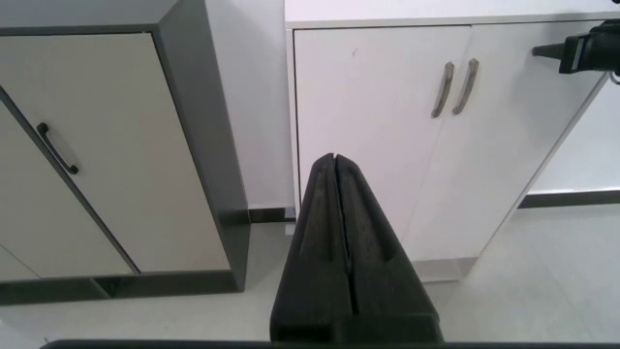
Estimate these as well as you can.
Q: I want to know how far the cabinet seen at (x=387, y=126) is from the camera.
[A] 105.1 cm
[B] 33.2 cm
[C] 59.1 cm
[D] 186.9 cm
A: [C] 59.1 cm
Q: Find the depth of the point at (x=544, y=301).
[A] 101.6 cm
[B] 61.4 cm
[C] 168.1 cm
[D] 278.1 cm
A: [A] 101.6 cm
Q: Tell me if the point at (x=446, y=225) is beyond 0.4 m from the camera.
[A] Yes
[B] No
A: [A] Yes
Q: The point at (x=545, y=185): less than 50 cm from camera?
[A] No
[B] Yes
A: [A] No
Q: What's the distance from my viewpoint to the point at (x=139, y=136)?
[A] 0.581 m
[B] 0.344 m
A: [A] 0.581 m
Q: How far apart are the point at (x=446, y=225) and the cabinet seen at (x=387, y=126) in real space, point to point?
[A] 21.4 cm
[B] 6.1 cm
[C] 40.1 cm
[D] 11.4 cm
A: [C] 40.1 cm
